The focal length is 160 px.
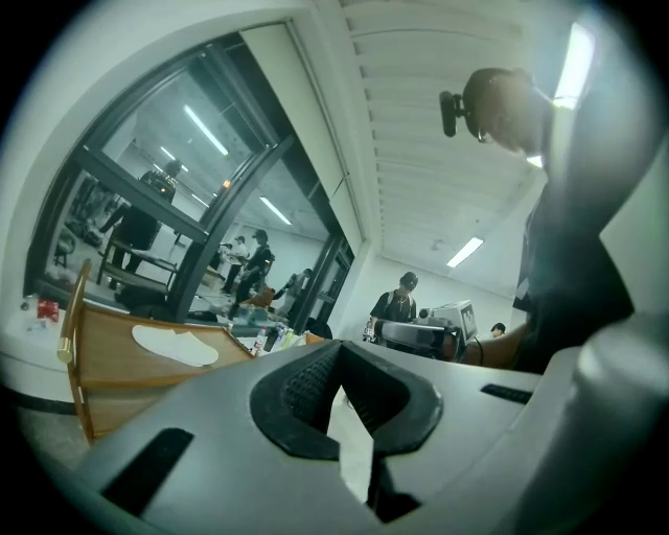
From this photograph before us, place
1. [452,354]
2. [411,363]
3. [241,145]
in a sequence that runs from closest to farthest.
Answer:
[411,363] < [452,354] < [241,145]

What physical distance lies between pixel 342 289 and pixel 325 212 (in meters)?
1.629

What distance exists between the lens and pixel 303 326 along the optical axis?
2.230 metres

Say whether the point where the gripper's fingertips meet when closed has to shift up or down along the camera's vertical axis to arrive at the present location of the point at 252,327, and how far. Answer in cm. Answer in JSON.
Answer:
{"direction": "down", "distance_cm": 61.5}

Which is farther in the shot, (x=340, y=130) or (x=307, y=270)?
(x=307, y=270)

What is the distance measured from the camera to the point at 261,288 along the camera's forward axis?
5.813 ft

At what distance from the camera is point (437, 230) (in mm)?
2549

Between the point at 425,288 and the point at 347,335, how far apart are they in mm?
2207

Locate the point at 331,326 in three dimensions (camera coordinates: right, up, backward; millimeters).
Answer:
(-112, -1207, -3003)

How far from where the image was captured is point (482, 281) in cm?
300.3

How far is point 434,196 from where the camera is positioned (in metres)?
1.970

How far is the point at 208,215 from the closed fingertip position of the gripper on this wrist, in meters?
1.119

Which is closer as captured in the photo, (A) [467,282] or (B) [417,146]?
(B) [417,146]

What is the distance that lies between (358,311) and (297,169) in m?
3.150

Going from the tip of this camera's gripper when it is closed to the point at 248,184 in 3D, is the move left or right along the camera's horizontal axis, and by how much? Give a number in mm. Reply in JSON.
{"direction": "left", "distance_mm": 597}

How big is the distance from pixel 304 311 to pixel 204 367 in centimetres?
193.8

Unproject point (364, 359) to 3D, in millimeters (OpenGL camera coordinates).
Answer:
(16, -55, -84)

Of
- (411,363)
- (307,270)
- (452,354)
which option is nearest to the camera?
(411,363)

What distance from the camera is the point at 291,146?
116.1 cm

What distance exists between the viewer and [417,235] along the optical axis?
116.87 inches

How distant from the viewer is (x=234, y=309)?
151.0cm

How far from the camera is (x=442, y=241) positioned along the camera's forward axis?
273.7 centimetres

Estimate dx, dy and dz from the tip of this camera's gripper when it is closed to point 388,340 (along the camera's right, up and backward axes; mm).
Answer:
(59, -45, -82)

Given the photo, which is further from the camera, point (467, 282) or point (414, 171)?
point (467, 282)

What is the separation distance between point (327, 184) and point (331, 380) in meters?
1.833

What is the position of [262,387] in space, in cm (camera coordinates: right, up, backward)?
(-3.0, -5.0, -5.1)

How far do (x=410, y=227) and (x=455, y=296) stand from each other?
214.7 centimetres
